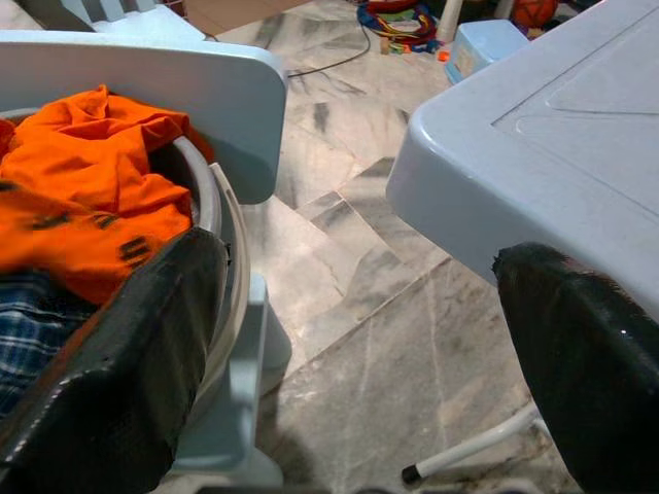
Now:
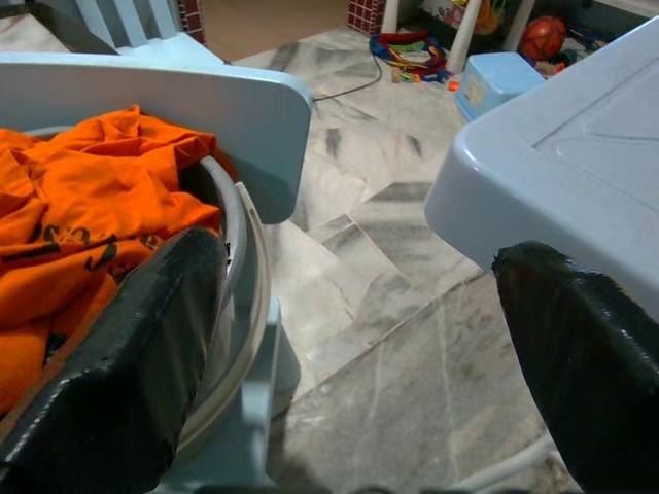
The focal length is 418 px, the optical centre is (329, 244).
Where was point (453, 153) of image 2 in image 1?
[410, 133]
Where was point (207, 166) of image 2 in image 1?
[180, 147]
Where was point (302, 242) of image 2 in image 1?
[291, 220]
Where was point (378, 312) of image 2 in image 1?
[368, 288]
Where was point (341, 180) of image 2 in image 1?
[329, 156]
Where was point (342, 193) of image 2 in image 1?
[331, 170]
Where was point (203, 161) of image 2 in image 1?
[176, 141]
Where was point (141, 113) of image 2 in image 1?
[110, 93]
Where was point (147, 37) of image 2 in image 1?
[124, 10]
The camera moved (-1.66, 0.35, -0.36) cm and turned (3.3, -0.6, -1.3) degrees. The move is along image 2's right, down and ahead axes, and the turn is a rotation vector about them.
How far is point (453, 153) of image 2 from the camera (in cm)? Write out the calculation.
In image 1: (410, 133)
Lens distortion: small
Corrected for the turn = (410, 133) rotated by (-3.3, 0.6, 1.3) degrees = (416, 160)
Shift in x = 416 - 453 = -37 px
Pixels from centre = 416 - 329 = 87 px
Depth = (focal length * move right - pixels from centre * move ahead) / shift = (418 * (-1.66) - 87 * (-0.36)) / (-37) = (-693.88 - (-31.32)) / (-37) = -662.56 / (-37) = 17.9 cm
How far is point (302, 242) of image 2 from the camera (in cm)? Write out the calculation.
In image 1: (291, 220)
Lens distortion: small
Corrected for the turn = (291, 220) rotated by (-3.3, 0.6, 1.3) degrees = (296, 243)
Shift in x = 296 - 302 = -6 px, too small to triangulate
Depth ≈ 112.0 cm
